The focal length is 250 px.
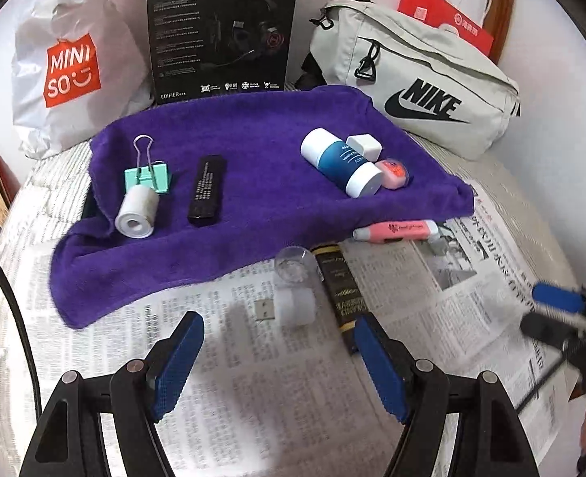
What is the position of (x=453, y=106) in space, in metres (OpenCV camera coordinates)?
(0.247, -0.203, 0.281)

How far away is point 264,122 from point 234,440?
0.311 m

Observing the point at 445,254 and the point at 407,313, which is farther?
the point at 445,254

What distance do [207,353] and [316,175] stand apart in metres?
0.178

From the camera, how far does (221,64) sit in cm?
29.5

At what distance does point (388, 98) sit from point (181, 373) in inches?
15.37

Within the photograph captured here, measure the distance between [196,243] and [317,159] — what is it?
13.3 centimetres

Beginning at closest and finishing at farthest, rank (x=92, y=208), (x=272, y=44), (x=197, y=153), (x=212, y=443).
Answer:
1. (x=212, y=443)
2. (x=92, y=208)
3. (x=197, y=153)
4. (x=272, y=44)

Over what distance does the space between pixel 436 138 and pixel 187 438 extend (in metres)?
0.464

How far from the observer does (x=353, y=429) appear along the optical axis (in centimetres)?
10.7

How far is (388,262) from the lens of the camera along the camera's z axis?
187 millimetres

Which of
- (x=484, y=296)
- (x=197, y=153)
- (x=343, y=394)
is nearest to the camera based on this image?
(x=343, y=394)

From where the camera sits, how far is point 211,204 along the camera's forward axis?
178mm

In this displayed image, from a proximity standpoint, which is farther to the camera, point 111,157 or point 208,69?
point 208,69

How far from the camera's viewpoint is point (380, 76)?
28.6 cm

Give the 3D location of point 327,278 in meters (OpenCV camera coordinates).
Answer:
(0.023, 0.026, 0.160)

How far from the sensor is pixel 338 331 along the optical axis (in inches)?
5.82

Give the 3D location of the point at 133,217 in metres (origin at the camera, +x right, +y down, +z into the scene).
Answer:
(-0.110, -0.016, 0.147)

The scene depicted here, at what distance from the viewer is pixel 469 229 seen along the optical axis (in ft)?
0.741

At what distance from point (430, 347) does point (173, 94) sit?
444mm

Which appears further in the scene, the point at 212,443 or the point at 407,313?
the point at 407,313

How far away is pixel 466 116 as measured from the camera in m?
0.284

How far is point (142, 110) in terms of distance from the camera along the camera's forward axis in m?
0.300
